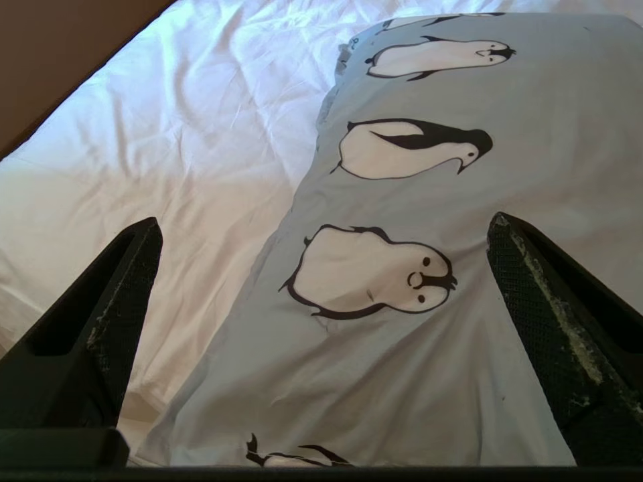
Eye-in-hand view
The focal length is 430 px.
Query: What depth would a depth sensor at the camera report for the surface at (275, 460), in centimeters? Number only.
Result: 27.0
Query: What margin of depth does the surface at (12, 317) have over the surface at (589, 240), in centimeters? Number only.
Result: 21.7
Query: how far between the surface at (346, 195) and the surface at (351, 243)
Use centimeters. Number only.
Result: 5.0
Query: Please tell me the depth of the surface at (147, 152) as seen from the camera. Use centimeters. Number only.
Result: 51.4
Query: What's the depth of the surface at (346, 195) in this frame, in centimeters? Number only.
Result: 31.2
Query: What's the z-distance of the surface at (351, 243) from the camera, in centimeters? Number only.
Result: 27.6
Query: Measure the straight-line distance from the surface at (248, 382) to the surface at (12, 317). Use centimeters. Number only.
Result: 35.8
